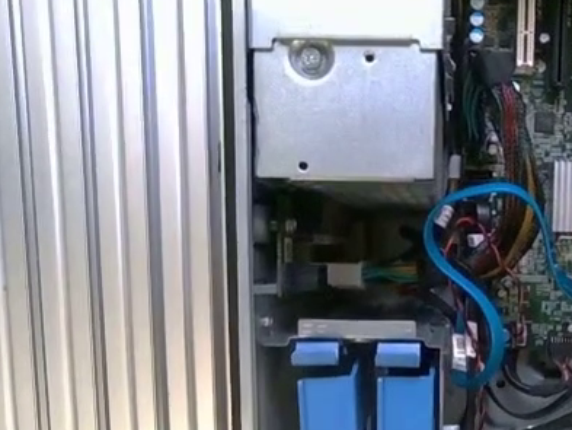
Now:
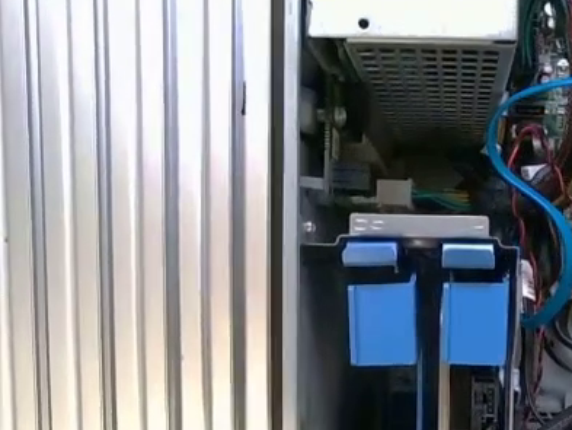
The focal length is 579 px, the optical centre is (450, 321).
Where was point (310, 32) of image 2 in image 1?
[258, 174]
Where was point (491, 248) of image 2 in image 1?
[417, 347]
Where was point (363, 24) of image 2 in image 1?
[302, 166]
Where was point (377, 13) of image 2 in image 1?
[314, 157]
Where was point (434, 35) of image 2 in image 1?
[363, 176]
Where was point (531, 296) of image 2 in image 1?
[474, 356]
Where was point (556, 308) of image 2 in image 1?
[492, 371]
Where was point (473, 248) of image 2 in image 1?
[402, 349]
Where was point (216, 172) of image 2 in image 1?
[194, 226]
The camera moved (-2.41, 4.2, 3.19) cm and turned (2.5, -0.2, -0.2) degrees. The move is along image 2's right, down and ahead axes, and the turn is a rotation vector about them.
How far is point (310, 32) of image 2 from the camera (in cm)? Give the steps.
Same point in image 1: (258, 174)
Lens distortion: small
With the camera's turn undone = (258, 174) rotated by (-2.5, 0.2, 0.2) degrees = (263, 200)
Disparity in y = 200 - 32 = 168 px
Pixels from centre = 200 - 321 = -121 px
Depth = (focal length × move down - pixels from centre × move ahead) / disparity = (579 × 4.2 - (-121) × 3.19) / 168 = (2431.8 - (-385.99)) / 168 = 2817.79 / 168 = 16.8 cm
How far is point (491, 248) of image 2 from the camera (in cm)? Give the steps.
Same point in image 1: (417, 347)
Lens distortion: small
With the camera's turn undone = (417, 347) rotated by (-2.5, 0.2, 0.2) degrees = (419, 372)
Disparity in y = 372 - 248 = 124 px
Pixels from centre = 372 - 321 = 51 px
Depth = (focal length × move down - pixels from centre × move ahead) / disparity = (579 × 4.2 - 51 × 3.19) / 124 = (2431.8 - 162.69) / 124 = 2269.11 / 124 = 18.3 cm
